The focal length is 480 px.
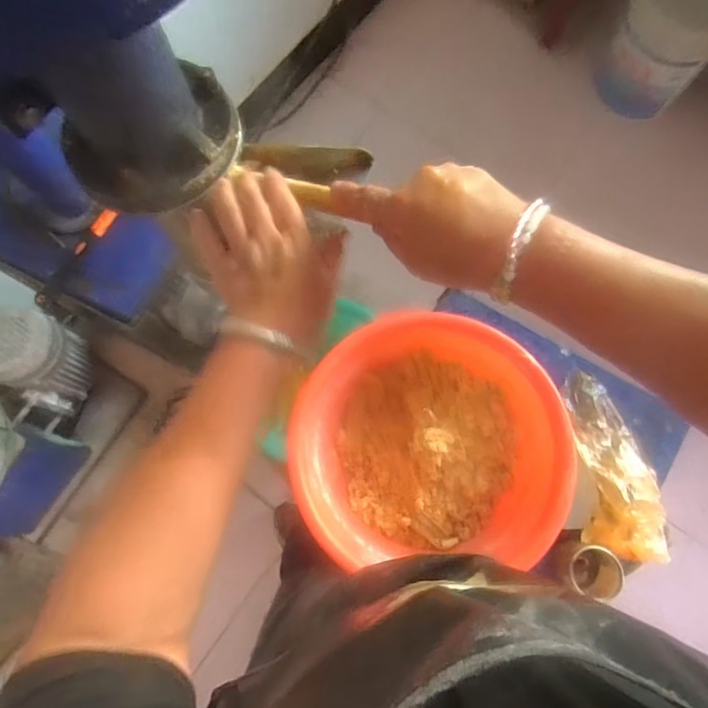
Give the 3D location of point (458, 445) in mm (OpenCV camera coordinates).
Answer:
(181, 160, 840)

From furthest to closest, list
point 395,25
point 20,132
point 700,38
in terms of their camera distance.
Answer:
point 395,25
point 700,38
point 20,132

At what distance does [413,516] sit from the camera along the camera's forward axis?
86.0 centimetres

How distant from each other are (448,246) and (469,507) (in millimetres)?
664

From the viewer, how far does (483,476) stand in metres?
0.856

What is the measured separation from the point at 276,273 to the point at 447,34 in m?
2.030

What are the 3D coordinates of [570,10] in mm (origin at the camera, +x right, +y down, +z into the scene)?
(790, -1255, 1764)

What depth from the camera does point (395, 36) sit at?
187.5 centimetres

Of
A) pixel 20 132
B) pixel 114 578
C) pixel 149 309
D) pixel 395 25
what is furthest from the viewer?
pixel 395 25

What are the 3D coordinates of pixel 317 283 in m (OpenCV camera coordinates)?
(-0.028, -0.053, 0.364)

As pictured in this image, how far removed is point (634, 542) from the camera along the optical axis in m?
0.799

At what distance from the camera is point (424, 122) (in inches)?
82.74

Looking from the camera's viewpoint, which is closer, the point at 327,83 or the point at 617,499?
the point at 617,499

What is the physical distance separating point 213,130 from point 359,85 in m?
1.761

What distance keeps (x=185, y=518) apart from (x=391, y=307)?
127.8 cm

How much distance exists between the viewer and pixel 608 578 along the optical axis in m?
0.799

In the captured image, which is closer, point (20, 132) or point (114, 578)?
point (114, 578)

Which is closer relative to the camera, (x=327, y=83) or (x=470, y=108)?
(x=327, y=83)

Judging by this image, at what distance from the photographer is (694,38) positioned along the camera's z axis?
5.263 feet

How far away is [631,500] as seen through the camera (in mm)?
819

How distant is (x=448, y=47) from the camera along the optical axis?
195.7 centimetres

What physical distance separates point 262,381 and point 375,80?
1.975m

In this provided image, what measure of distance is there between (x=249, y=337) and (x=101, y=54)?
0.694 ft
